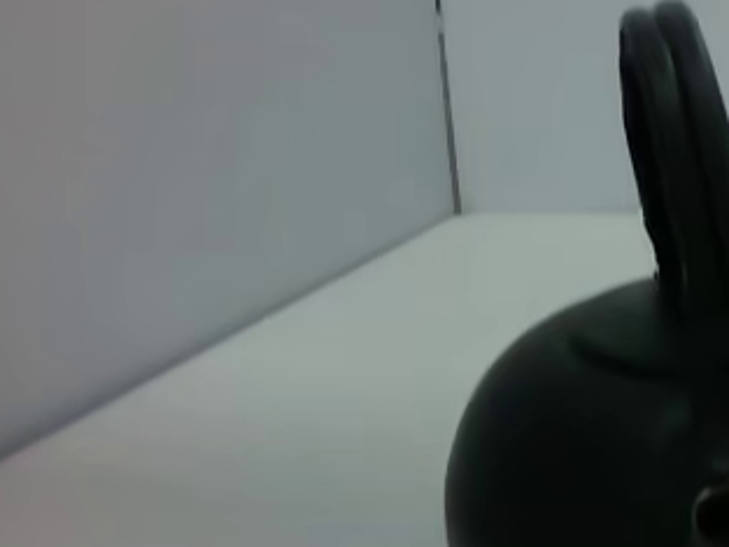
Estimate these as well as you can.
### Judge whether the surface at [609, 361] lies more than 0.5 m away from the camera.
No.

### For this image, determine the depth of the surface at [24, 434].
About 0.544 m.

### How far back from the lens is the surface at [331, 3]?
Looks like 0.715 m.

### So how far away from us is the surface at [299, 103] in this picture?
0.694 m or so.

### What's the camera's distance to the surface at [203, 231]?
Roughly 0.632 m.

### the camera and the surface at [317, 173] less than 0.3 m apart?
No.

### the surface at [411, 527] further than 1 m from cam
No.

